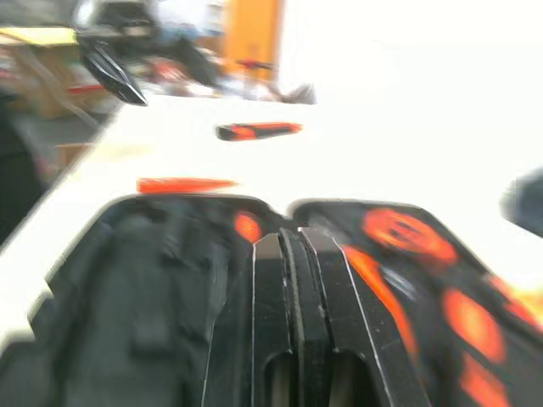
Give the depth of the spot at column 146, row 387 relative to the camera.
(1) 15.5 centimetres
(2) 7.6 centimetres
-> (1)
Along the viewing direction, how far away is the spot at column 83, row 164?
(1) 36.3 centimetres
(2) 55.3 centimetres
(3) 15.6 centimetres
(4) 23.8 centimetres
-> (1)
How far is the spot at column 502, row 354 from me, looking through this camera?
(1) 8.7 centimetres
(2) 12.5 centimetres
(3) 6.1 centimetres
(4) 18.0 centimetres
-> (4)
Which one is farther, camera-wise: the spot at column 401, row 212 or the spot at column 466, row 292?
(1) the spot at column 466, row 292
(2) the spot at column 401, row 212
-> (2)
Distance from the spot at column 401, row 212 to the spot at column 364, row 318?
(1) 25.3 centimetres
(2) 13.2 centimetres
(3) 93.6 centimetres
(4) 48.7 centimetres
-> (1)
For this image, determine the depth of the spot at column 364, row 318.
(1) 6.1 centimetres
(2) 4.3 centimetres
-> (1)
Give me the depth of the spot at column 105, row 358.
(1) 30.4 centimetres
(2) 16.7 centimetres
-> (2)
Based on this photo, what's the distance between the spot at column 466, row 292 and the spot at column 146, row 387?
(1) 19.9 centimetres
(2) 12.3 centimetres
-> (1)
